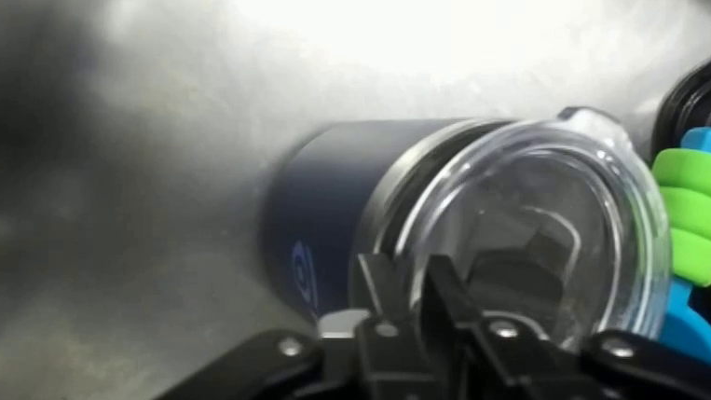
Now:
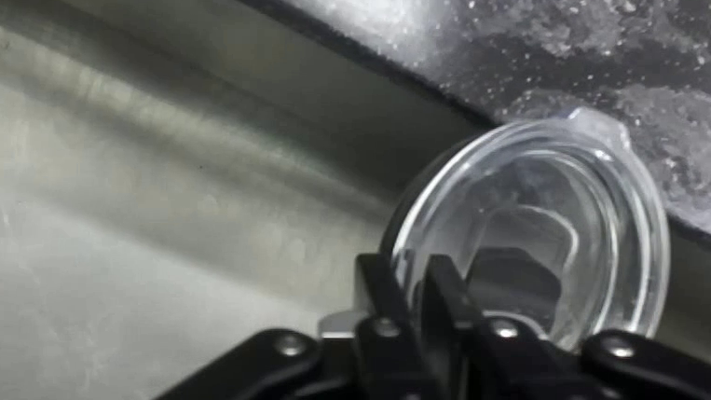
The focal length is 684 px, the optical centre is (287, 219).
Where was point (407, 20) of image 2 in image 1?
out of view
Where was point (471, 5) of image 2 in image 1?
out of view
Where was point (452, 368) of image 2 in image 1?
on the gripper
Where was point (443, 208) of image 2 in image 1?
moved
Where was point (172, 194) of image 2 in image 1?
out of view
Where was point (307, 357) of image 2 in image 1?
on the gripper
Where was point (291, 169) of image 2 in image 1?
out of view
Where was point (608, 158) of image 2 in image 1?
moved
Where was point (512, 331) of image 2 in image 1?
on the gripper
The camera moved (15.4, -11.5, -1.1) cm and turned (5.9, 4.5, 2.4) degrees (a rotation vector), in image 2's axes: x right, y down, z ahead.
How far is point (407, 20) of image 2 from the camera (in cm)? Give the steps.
Match in image 1: out of view, so can't triangulate
Depth ≈ 20.8 cm
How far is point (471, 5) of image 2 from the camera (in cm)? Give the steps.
Match in image 1: out of view, so can't triangulate
Depth ≈ 21.5 cm
